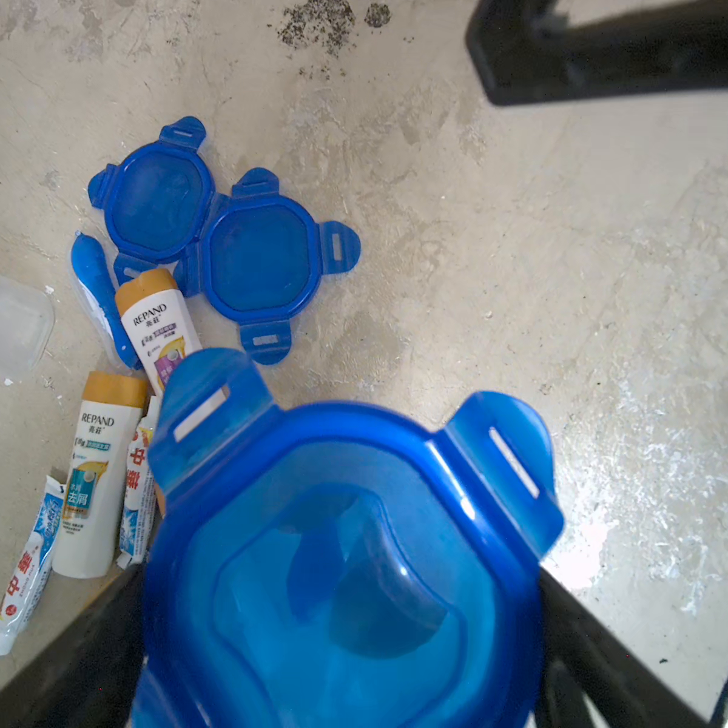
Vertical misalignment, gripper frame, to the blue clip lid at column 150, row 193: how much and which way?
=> up 5.5 centimeters
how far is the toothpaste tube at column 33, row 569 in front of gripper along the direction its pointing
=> 11.8 centimeters
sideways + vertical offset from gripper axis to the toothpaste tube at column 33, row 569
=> left 19.8 centimeters, down 14.8 centimeters
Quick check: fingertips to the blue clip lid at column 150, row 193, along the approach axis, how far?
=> 25.5 centimeters
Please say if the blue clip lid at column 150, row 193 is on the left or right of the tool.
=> left
